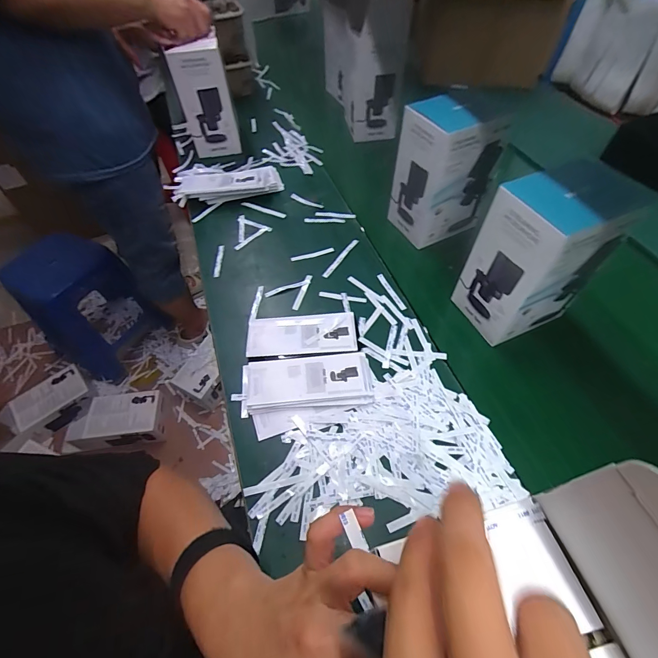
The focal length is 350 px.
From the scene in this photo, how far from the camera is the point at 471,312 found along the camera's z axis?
0.621m

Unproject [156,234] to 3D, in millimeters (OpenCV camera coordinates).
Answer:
(-513, -281, 1043)

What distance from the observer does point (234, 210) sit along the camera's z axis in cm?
82.2

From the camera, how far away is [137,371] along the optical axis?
4.765 feet

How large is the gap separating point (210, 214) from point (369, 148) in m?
0.554

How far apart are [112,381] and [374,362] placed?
1.253 meters

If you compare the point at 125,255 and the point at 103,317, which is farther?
the point at 103,317

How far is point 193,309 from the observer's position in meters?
1.330

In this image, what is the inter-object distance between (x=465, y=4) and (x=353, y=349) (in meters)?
1.148

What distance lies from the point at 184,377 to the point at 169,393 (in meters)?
0.135

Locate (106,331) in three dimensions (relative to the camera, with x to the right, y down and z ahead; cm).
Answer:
(-99.8, 1.3, 156.2)

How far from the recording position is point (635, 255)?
550mm

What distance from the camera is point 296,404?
20.67 inches

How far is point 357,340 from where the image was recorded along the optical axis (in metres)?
0.593

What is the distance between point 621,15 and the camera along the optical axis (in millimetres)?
1202

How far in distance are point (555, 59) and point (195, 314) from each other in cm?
168.6

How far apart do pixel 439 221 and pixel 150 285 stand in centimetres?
90.4

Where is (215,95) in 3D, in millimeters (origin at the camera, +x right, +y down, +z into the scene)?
(-268, -549, 833)

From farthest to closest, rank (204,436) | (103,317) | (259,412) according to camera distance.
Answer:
1. (103,317)
2. (204,436)
3. (259,412)

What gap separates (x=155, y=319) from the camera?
5.106 feet

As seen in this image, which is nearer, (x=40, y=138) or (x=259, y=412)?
(x=259, y=412)

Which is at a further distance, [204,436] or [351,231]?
[204,436]

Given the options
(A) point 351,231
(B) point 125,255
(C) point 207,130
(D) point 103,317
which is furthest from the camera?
(D) point 103,317
